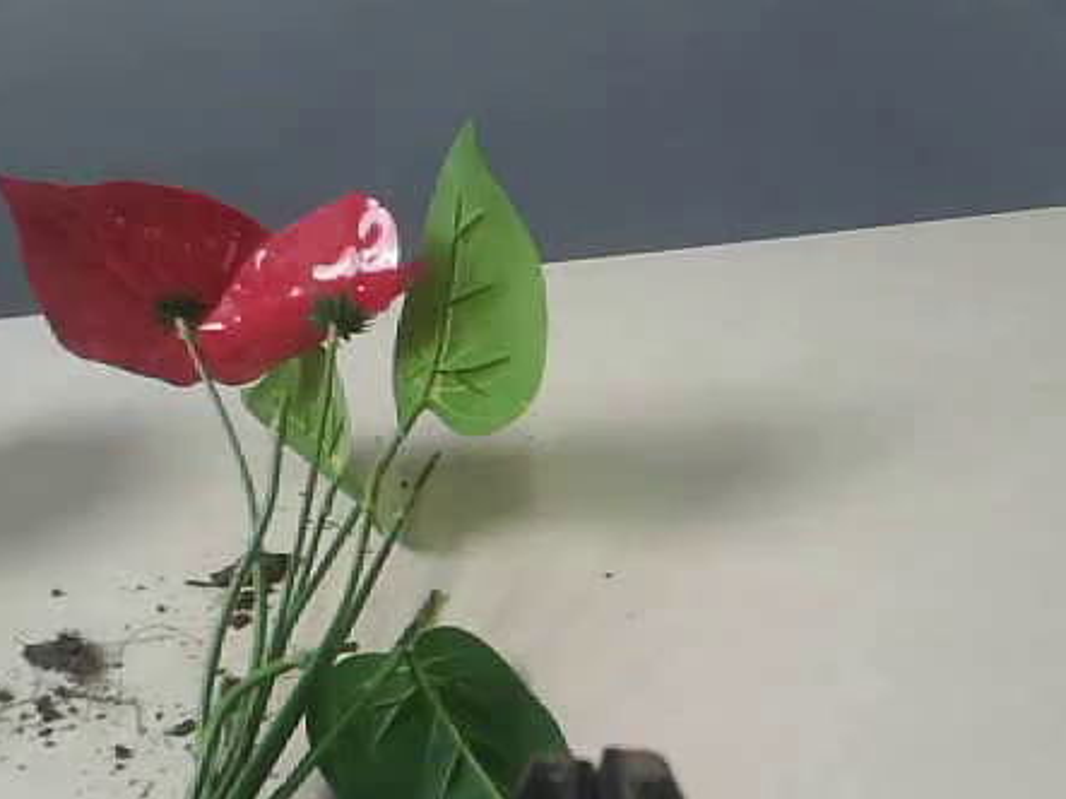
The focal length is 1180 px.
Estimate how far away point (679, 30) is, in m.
0.758
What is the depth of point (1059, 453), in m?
0.481
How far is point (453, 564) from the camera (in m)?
0.450
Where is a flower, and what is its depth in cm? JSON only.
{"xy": [121, 256], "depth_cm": 43.9}
